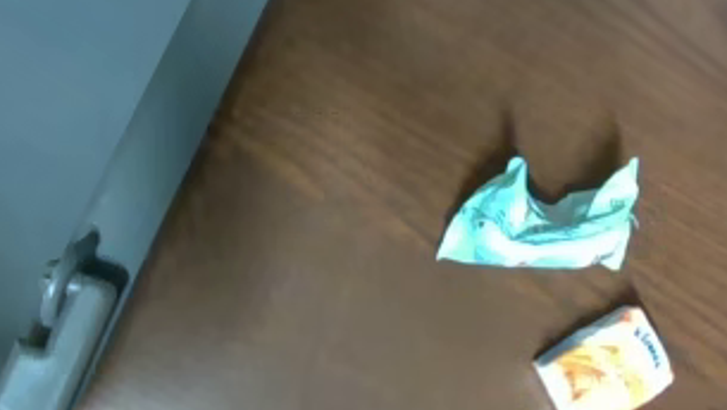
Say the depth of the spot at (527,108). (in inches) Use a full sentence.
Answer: From the viewpoint of this photo, the spot at (527,108) is 19.9 inches away.
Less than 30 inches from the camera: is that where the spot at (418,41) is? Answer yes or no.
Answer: Yes
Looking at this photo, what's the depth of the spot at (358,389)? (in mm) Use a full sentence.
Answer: The spot at (358,389) has a depth from the camera of 462 millimetres.
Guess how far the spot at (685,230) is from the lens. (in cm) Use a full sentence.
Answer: The spot at (685,230) appears at a camera distance of 50.6 centimetres.
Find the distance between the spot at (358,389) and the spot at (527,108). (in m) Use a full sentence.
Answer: The estimated distance from the spot at (527,108) to the spot at (358,389) is 0.211 metres.
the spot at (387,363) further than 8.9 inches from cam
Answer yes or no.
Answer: Yes
